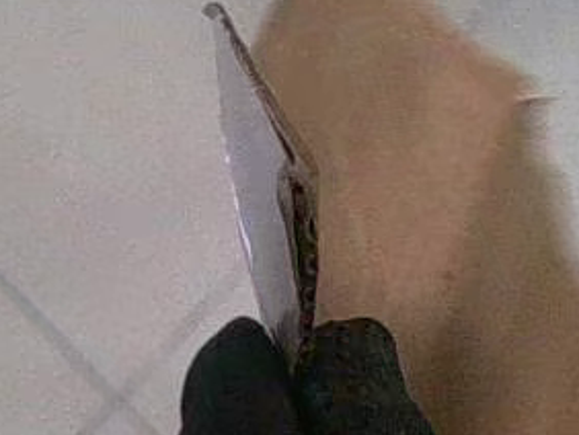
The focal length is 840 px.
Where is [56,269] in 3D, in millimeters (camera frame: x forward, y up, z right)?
(579, -37, -164)

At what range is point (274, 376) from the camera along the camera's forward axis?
81 mm

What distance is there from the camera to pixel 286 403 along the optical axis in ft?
0.253

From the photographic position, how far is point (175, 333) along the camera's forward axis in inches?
22.13

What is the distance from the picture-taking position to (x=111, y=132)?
0.584 metres

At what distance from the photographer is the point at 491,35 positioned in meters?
0.570

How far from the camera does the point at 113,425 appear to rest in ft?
1.827

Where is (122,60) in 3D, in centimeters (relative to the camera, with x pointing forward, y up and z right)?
(58.9, 10.8, -11.7)

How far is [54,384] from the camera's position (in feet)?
1.855

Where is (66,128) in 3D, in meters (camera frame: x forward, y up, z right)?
(0.590, 0.063, -0.158)

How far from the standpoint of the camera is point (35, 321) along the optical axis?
1.888 ft

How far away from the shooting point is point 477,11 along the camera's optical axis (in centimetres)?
57.3
